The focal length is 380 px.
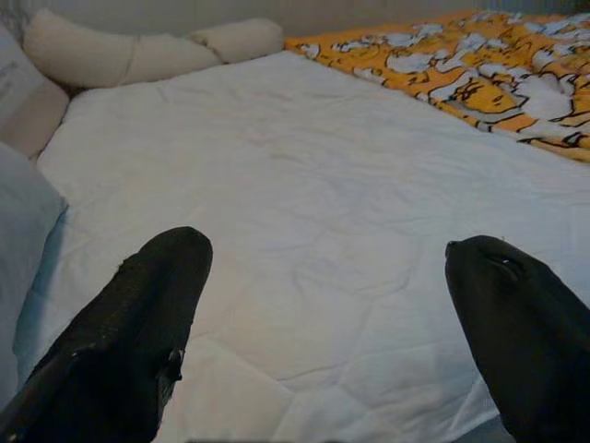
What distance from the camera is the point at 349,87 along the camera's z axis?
895mm

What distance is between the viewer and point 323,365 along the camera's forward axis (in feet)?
1.101

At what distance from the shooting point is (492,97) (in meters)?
0.725

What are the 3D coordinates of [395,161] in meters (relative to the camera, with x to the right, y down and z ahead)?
(0.151, -0.095, 0.593)

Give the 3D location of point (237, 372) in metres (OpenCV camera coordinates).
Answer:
(-0.054, 0.129, 0.327)

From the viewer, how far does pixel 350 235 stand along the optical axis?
45.8 cm

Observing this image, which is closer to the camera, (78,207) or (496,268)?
(496,268)

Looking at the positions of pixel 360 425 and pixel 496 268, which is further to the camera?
pixel 360 425

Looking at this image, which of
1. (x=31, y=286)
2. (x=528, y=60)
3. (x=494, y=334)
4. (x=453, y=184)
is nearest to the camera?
(x=494, y=334)

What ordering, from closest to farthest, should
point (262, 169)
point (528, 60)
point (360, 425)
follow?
point (360, 425) < point (262, 169) < point (528, 60)

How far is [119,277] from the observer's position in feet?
0.243

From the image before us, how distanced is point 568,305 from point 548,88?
82.4cm

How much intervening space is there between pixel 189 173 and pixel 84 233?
186 millimetres

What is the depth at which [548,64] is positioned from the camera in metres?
0.782

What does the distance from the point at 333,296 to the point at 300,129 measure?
43.0 cm

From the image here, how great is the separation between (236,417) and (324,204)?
292 mm

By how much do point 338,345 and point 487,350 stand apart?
0.918 feet

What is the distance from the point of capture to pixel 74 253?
1.545 ft

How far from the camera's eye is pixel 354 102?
0.814m

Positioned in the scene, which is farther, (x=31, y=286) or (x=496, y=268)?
(x=31, y=286)

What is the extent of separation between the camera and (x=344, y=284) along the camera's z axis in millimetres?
397

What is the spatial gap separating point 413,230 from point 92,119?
0.792m

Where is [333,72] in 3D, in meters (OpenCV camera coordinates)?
(0.088, -0.400, 1.003)
